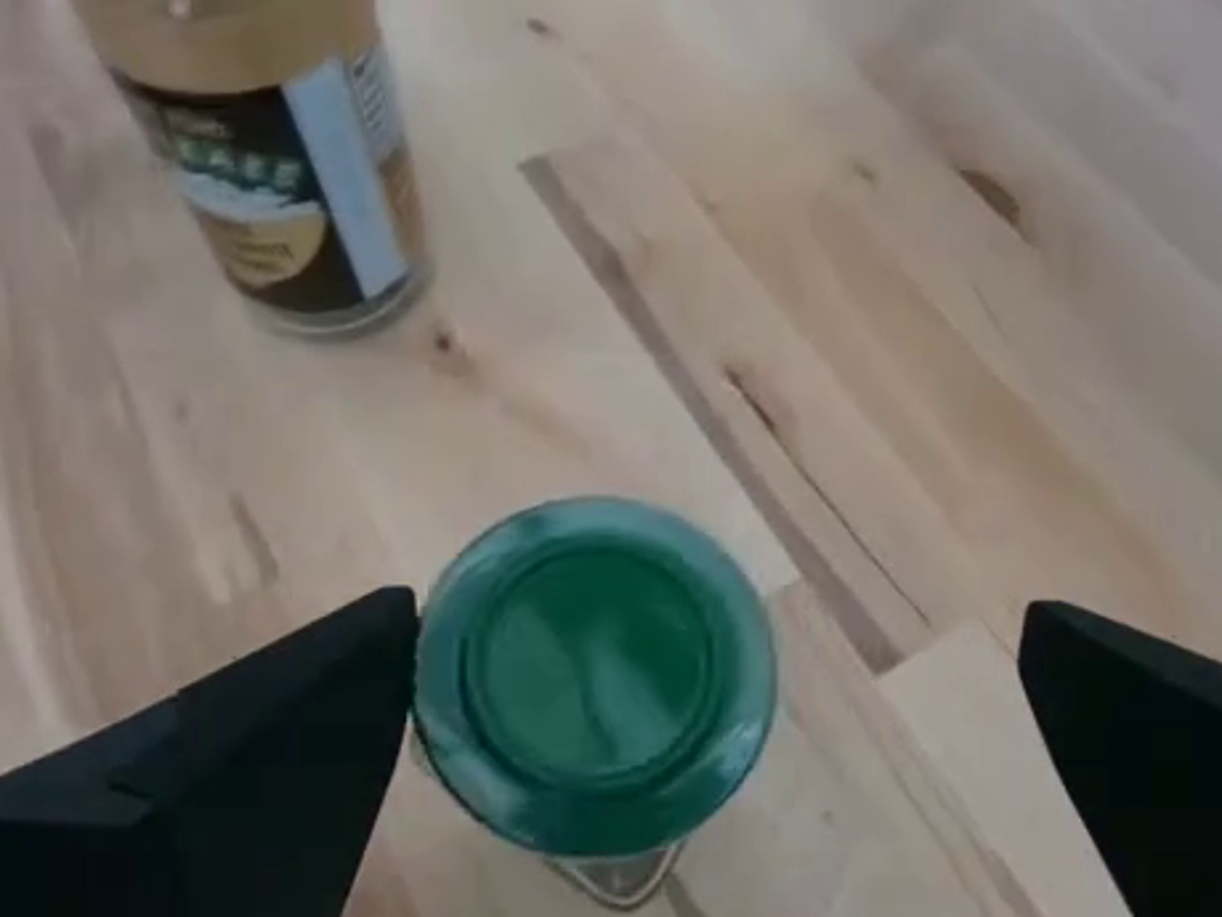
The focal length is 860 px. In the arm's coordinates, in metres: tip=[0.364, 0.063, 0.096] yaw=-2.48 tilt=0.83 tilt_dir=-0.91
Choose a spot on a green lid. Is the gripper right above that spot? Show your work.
Green lid: pixel (596, 676)
Spot straight below the gripper: (729, 631)
Gap right in the image ≈ -0.016 m
Gap up in the image ≈ -0.006 m
Image right, in the arm's axes = (cos(yaw), sin(yaw)) = (cos(-2.48), sin(-2.48)) = (-0.789, -0.614)
Image up, in the arm's axes = (-sin(yaw), cos(yaw)) = (0.614, -0.789)
Move = gap right × image right + gap up × image up = -0.016 × (-0.789, -0.614) + (-0.006) × (0.614, -0.789) = (0.009, 0.015) m
Goal = tip + move = (0.364, 0.063) + (0.009, 0.015) = (0.373, 0.078) m
Length of the move = √(0.009² + 0.015²) = 0.017 m
Lined up (within 0.02 m)? 0.017 < 0.02, so yes
